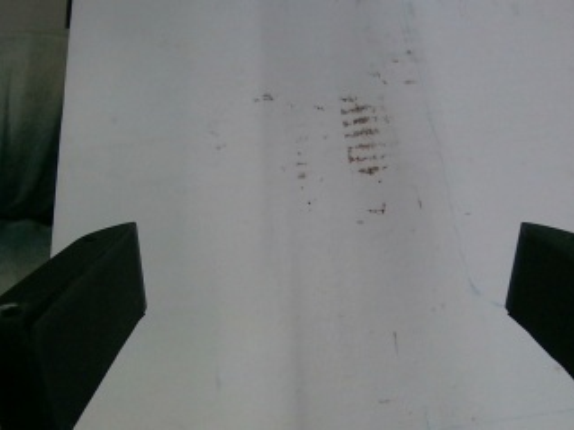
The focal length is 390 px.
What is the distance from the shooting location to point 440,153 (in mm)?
321

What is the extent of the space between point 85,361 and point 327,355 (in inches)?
8.62

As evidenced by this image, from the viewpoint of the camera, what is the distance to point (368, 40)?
1.145 feet

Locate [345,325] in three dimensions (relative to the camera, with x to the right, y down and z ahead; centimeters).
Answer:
(4.1, 7.8, 27.4)

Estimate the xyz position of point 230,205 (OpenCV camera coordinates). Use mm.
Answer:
(-42, -7, 294)

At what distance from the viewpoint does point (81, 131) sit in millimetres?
303

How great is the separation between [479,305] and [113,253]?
27.7 cm

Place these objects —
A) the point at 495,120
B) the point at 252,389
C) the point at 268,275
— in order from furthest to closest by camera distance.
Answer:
the point at 495,120 → the point at 268,275 → the point at 252,389

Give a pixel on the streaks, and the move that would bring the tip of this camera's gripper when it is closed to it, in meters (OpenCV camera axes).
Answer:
(365, 135), offset (0.055, -0.072, 0.208)

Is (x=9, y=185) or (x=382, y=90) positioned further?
(x=9, y=185)

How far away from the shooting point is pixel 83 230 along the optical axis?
0.922 ft

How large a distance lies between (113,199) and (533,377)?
328 millimetres

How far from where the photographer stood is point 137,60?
1.068 ft

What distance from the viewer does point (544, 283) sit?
84mm

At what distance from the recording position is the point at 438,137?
0.325 m

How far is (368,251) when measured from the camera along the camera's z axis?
0.292 metres

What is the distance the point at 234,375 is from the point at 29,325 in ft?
0.728

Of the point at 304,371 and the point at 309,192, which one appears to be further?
the point at 309,192
